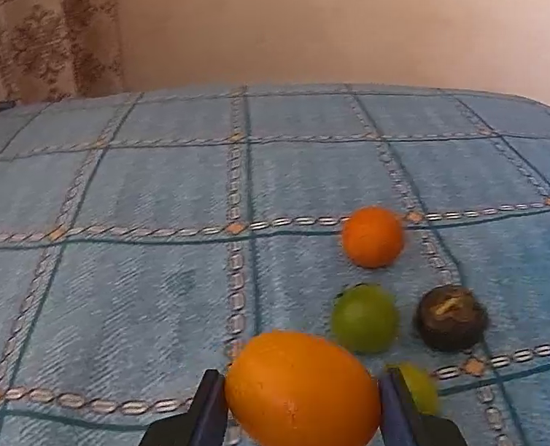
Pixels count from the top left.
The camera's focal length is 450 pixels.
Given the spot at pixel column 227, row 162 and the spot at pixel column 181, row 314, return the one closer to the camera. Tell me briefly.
The spot at pixel column 181, row 314 is nearer the lens.
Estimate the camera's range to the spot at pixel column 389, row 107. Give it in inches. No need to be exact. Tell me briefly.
The spot at pixel column 389, row 107 sits about 19 in away.
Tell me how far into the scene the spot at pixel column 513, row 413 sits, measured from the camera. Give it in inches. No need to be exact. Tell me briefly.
The depth is 7 in.
